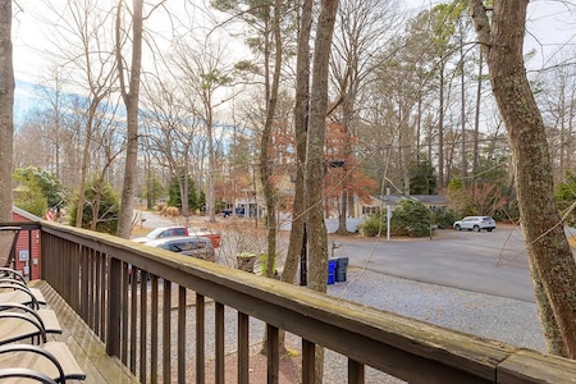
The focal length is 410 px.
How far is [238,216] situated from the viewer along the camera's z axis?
12.1 meters

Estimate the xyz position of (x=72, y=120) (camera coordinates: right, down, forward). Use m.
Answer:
(-8.00, -2.63, 14.70)

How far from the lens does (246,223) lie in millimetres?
10634

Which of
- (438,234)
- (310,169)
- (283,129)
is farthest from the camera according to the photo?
(438,234)

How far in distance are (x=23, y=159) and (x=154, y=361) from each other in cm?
2324

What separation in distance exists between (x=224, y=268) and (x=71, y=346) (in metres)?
1.89

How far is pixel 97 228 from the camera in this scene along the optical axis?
13673 millimetres

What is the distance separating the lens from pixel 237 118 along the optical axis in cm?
1640

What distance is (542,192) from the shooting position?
275 cm

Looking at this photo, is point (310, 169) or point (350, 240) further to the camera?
point (350, 240)

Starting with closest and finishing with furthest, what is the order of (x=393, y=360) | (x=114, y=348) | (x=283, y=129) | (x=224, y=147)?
1. (x=393, y=360)
2. (x=114, y=348)
3. (x=283, y=129)
4. (x=224, y=147)

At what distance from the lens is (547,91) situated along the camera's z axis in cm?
368

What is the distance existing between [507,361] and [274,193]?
8.68 meters

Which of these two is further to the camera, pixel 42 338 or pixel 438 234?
pixel 438 234

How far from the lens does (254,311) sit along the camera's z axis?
135cm

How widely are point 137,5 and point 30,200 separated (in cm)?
1132

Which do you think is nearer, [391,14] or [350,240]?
[391,14]

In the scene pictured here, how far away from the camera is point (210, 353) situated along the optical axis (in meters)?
6.75

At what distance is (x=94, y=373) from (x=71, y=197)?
14767 millimetres

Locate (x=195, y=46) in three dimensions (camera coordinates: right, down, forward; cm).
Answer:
(-247, -384, 1066)

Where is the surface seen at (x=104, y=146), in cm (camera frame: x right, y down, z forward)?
(-605, -149, 1309)

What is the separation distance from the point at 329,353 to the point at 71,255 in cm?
505

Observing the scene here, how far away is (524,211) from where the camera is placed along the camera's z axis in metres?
2.79
